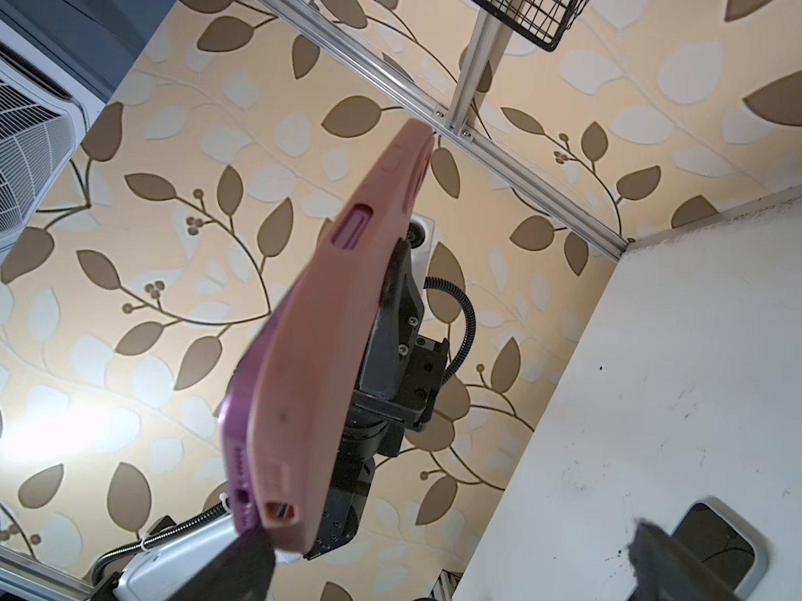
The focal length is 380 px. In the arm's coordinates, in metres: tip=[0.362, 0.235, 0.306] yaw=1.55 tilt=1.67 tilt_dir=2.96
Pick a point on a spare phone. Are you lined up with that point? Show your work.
Spare phone: at (717, 547)
Going straight down, the gripper lands: below the image
Offset right in the image ≈ -0.030 m
Offset up in the image ≈ 0.186 m
Image right, in the arm's axes = (cos(yaw), sin(yaw)) = (cos(1.55), sin(1.55)) = (0.021, 1.000)
Image up, in the arm's axes = (-sin(yaw), cos(yaw)) = (-1.000, 0.021)
Move = offset right * image right + offset up * image up = -0.030 * (0.021, 1.000) + 0.186 * (-1.000, 0.021) = (-0.187, -0.026) m
Goal = tip + move = (0.362, 0.235) + (-0.187, -0.026) = (0.175, 0.209) m
Distance to move = sqrt((-0.187)^2 + (-0.026)^2) = 0.189 m
Lined up (within 0.02 m)? 0.189 >= 0.02, so no
